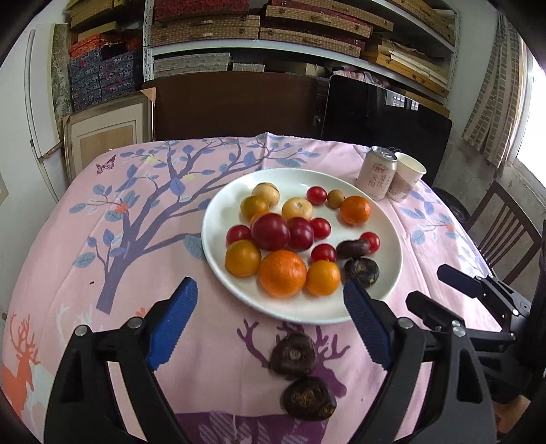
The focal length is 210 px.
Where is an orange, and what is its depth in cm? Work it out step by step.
Location: (283, 272)
Edges: (265, 290), (299, 256)
Size in the image = sqrt((299 - 265)^2 + (290 - 256)^2) = 48 px
Actual size: about 4.5 cm
Depth = focal length * actual size / size in the image = 210 * 4.5 / 48 = 19.7 cm
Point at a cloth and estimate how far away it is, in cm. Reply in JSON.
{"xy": [120, 241], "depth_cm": 23.7}
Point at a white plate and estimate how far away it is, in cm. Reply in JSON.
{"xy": [292, 182], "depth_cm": 33.7}
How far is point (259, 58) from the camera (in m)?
0.870
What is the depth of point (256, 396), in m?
0.138
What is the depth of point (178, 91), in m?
0.800
